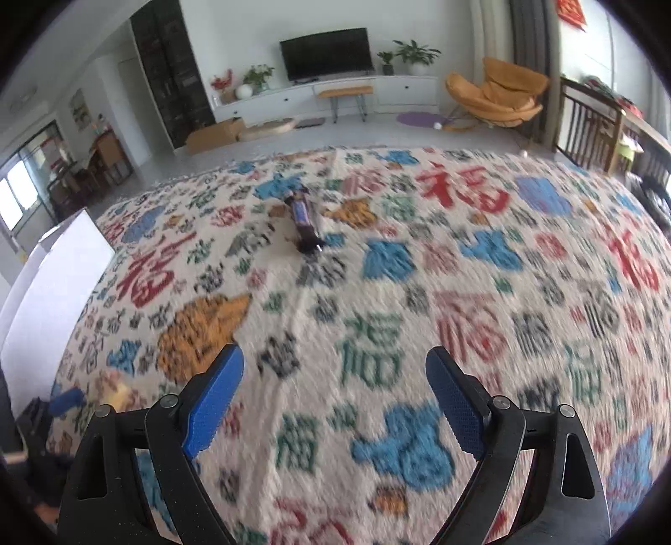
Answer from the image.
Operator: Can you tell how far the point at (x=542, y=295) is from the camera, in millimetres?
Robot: 166
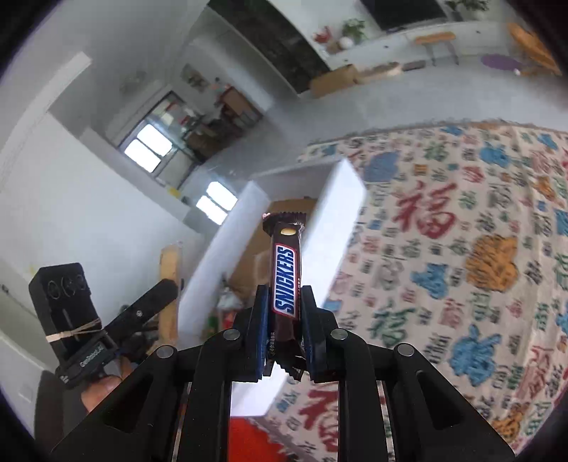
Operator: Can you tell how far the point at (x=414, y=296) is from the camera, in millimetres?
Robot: 265
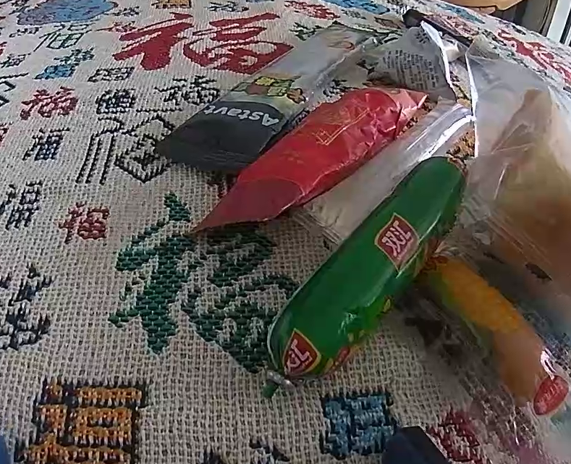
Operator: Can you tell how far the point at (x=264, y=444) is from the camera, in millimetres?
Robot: 107
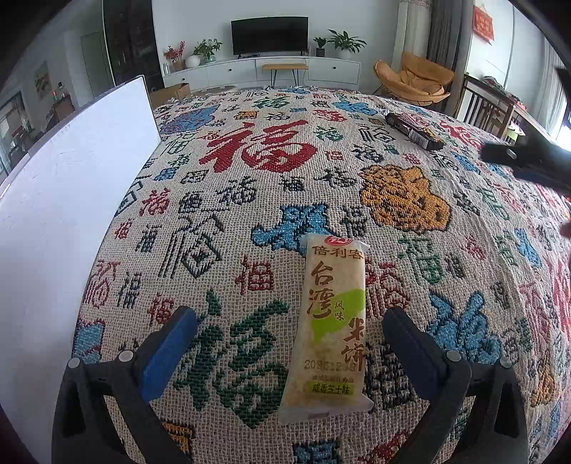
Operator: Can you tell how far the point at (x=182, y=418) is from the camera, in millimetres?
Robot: 76
